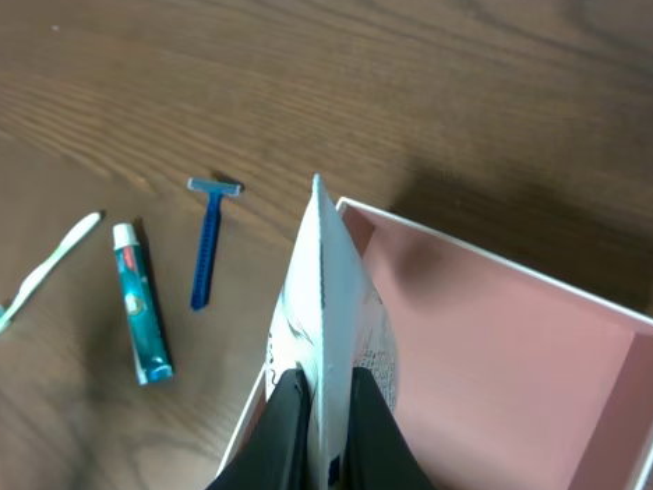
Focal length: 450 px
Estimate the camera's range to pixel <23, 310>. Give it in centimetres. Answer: 46.5 cm
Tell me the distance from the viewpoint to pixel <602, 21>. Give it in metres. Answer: 0.325 m
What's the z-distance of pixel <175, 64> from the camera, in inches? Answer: 17.6 in
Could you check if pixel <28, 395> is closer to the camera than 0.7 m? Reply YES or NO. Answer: YES
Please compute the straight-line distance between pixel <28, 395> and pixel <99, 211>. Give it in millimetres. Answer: 196 mm
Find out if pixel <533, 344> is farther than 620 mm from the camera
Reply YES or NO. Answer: NO
